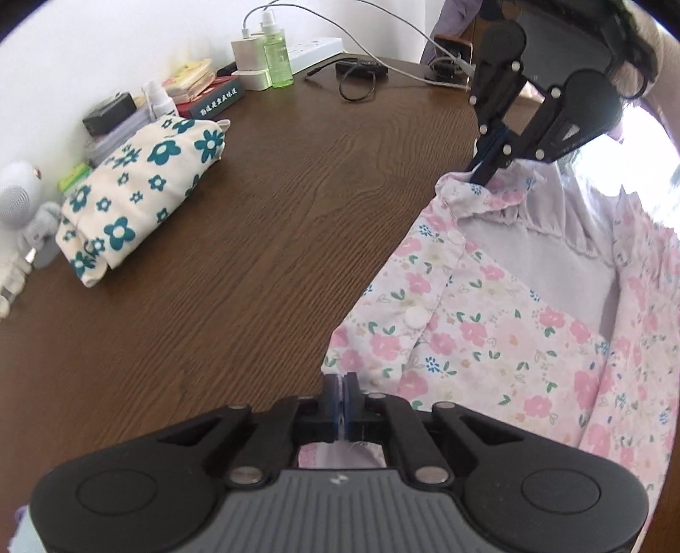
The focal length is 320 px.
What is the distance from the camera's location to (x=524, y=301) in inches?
6.91

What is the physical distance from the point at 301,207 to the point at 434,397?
17.0 centimetres

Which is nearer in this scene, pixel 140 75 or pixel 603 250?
pixel 603 250

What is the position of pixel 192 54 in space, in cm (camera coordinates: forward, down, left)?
(33.4, -39.7, 23.1)

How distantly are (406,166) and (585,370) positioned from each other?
0.215 meters

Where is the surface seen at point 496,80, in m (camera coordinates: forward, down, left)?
(0.174, -0.175, -0.120)

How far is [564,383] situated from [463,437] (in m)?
0.122

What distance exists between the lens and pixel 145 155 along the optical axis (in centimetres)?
21.8

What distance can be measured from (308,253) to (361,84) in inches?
12.14

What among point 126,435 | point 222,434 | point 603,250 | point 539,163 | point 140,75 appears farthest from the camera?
point 140,75

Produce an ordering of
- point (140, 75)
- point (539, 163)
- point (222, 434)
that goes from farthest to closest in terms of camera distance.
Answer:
point (140, 75) → point (539, 163) → point (222, 434)

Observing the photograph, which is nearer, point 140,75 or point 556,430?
point 556,430

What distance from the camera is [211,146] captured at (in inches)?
9.43

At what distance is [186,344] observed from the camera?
0.191 m

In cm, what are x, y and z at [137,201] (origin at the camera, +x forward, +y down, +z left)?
(21.0, -8.7, 16.6)

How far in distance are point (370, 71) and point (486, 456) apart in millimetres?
470

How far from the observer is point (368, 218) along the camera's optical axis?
22.8 cm

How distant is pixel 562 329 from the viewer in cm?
15.9

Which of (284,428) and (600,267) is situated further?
(600,267)

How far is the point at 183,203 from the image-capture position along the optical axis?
0.258 metres

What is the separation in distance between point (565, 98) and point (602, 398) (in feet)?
0.636

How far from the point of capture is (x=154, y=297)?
8.31 inches

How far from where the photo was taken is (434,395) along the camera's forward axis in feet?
0.521
